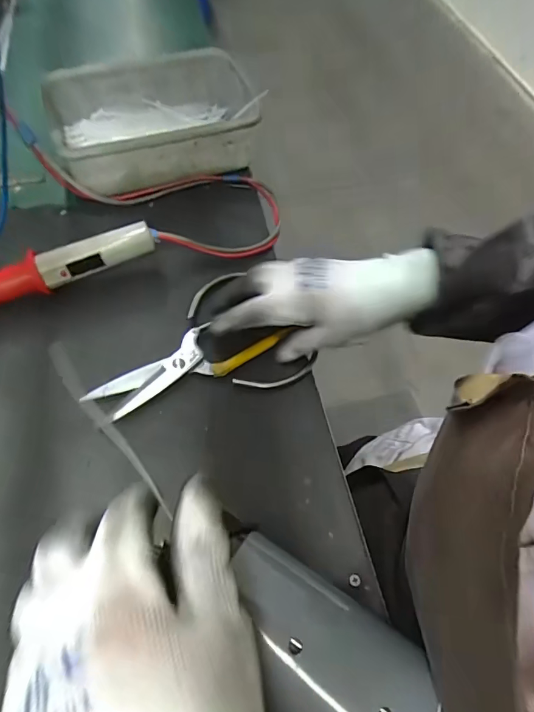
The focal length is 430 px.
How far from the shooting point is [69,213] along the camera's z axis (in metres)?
0.466

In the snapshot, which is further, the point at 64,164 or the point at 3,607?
the point at 64,164

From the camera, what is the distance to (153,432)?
0.343 metres

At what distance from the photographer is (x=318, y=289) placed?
333 millimetres

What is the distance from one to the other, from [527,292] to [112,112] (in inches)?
19.45

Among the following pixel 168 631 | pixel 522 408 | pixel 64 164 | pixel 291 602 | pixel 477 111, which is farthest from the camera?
pixel 64 164

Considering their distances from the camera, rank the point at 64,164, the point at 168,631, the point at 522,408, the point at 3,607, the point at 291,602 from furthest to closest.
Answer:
the point at 64,164 > the point at 3,607 > the point at 291,602 > the point at 522,408 > the point at 168,631

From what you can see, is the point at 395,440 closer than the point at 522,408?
No

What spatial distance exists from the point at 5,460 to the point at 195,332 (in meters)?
0.179

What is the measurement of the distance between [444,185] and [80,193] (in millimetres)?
387

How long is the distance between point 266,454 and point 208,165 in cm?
33.3

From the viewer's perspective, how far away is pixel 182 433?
1.139ft

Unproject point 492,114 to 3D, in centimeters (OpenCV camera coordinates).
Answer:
(20.1, -21.5, 38.1)

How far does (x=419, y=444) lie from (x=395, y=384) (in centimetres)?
79.1

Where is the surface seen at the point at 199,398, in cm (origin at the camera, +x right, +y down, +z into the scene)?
(-5.7, 3.6, 36.0)

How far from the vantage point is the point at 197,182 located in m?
0.498

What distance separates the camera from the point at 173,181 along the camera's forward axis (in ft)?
1.604

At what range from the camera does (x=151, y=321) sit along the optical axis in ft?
1.338

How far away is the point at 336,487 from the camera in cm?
33.4

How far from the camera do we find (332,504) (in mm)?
328

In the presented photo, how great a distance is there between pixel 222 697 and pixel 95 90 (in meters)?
0.587

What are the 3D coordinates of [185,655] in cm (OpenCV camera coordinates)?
(-2.7, 9.9, 14.2)

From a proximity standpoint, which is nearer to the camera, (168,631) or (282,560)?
(168,631)
